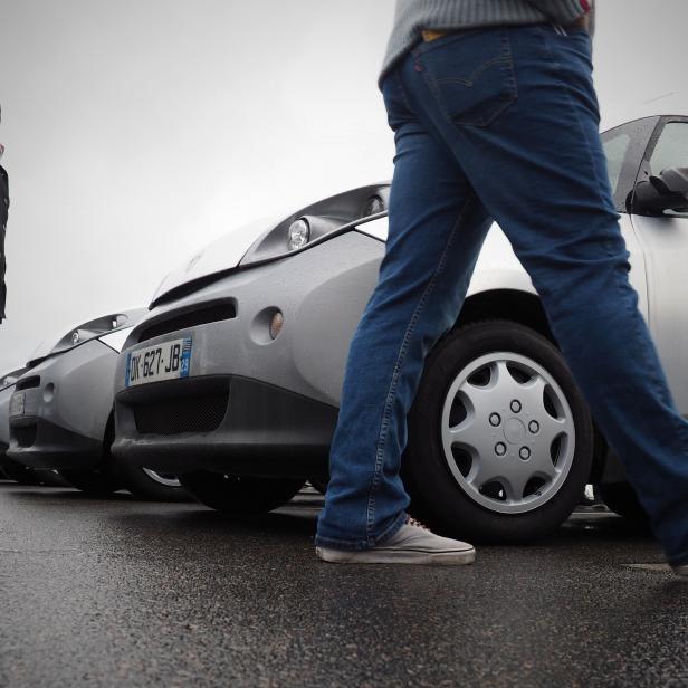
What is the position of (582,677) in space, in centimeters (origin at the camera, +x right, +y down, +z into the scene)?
(30, 42, 116)

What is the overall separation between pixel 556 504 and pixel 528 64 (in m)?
1.31

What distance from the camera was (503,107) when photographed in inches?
74.3

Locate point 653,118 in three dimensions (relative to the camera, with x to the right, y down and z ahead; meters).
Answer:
(1.14, -0.82, 3.34)

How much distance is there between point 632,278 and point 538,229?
114 centimetres

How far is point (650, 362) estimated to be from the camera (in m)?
1.80

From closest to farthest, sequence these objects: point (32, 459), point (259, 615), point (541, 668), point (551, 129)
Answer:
point (541, 668) → point (259, 615) → point (551, 129) → point (32, 459)

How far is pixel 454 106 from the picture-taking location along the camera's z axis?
1942 mm

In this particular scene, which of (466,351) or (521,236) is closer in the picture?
(521,236)

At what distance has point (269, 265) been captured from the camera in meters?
2.75

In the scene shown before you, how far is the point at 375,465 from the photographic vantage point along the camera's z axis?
6.70ft

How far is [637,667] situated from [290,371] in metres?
1.45

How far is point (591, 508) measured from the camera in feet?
19.8

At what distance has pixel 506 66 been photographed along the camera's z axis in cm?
187

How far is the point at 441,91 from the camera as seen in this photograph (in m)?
1.95

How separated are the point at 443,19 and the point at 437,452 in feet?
3.76

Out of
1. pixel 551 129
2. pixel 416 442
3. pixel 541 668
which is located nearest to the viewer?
pixel 541 668

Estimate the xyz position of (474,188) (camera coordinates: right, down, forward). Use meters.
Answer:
(0.28, -0.34, 1.99)

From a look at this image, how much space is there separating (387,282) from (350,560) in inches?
25.3

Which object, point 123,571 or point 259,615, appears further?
point 123,571

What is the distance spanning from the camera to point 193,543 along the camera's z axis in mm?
2514

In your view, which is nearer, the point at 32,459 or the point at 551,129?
the point at 551,129

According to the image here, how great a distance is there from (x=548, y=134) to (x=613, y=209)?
212 mm
